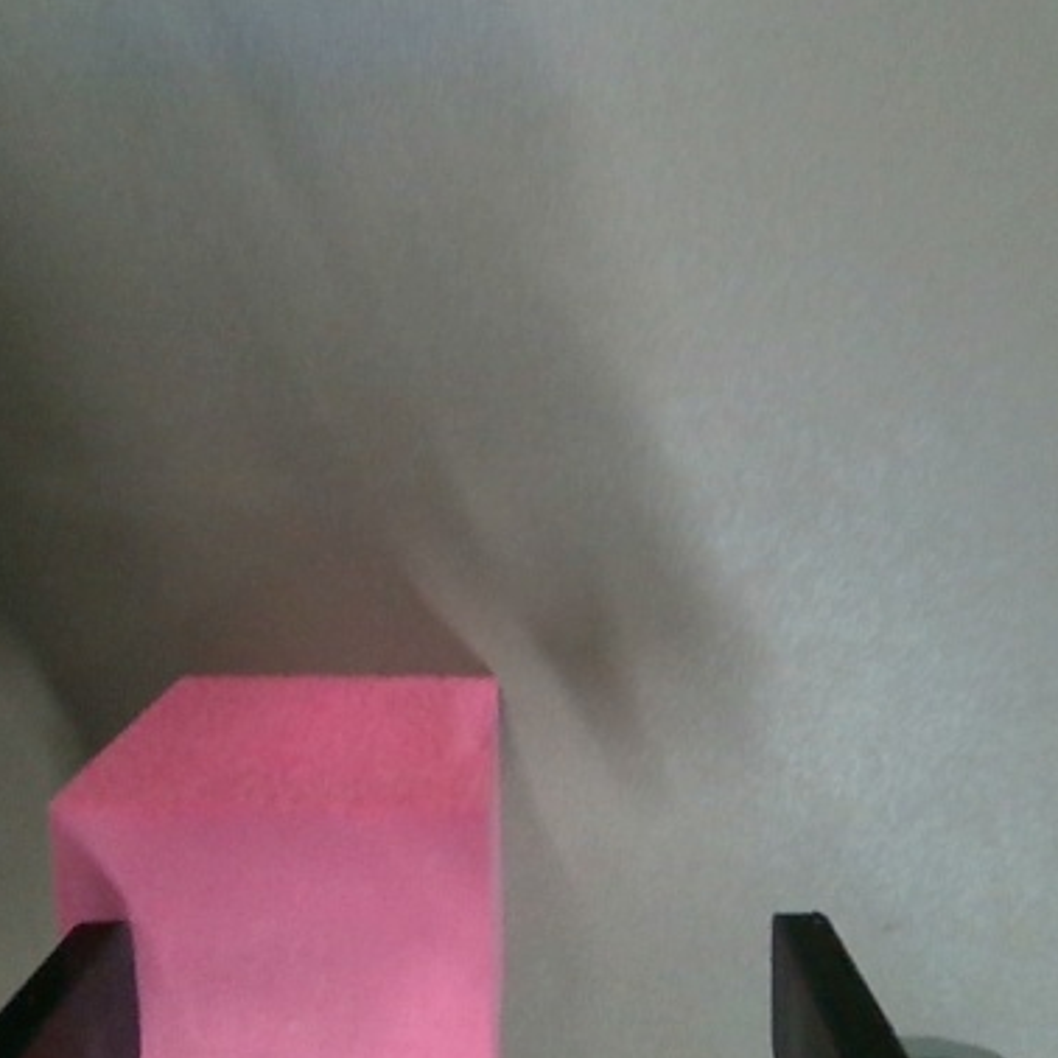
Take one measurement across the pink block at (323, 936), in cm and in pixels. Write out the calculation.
True span ≈ 5.0 cm
Edge pixels: (135, 936), (499, 936)
Span in pixels = 499 - 135 = 364 px
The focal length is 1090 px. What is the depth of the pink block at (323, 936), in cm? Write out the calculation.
Distance from the camera = focal length * true span / span in pixels = 1090 * 5.0 / 364 = 15.0 cm
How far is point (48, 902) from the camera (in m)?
0.21
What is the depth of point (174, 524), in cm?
19.7
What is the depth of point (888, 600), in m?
0.20
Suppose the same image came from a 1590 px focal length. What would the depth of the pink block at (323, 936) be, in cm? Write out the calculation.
Distance from the camera = focal length * true span / span in pixels = 1590 * 5.0 / 364 = 21.8 cm
